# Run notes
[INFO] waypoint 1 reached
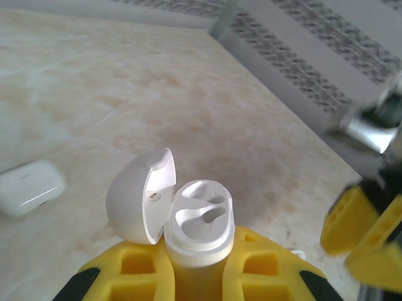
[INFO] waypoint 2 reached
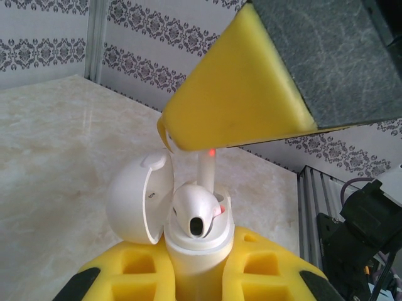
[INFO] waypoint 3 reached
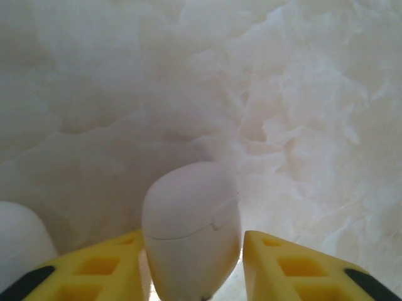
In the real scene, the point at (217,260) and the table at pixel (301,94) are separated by 4 inches, point to point.
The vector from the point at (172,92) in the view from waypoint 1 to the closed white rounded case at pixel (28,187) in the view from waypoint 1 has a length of 12 inches.
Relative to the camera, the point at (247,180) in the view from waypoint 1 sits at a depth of 16 inches.
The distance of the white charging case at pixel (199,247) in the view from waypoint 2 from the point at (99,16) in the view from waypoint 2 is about 33 inches.
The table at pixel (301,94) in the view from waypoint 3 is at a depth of 5 inches.
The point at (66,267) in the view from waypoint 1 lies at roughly 9 inches from the camera.
